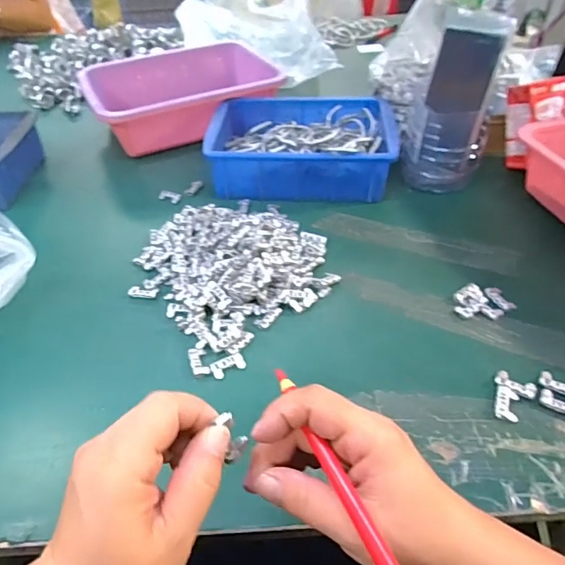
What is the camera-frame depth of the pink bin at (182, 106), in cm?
78.3
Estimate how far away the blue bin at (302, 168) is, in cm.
65.3
